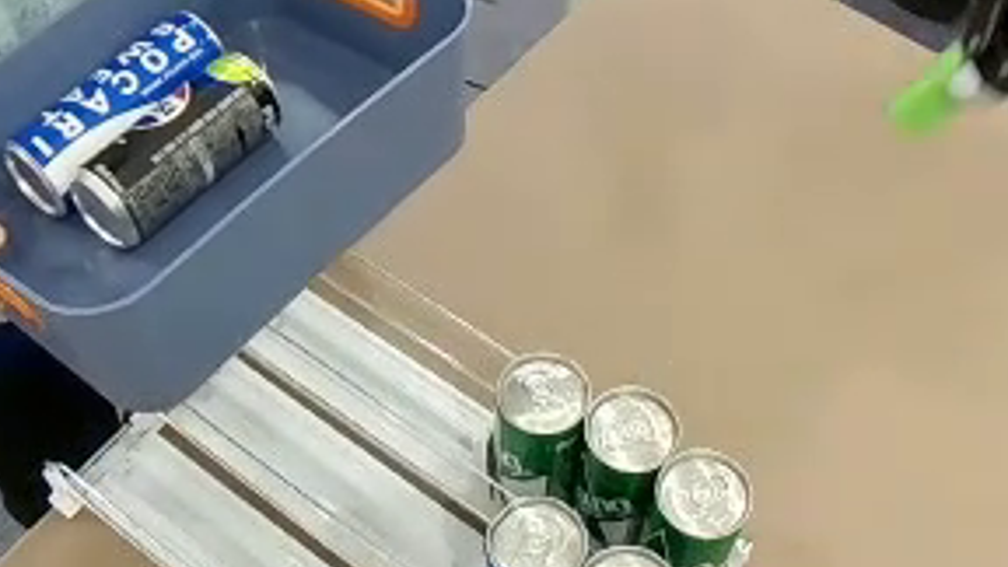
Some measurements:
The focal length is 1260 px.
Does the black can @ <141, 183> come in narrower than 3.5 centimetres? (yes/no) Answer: no
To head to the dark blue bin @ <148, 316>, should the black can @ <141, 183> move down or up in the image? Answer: down
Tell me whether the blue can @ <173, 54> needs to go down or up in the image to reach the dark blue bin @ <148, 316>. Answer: down
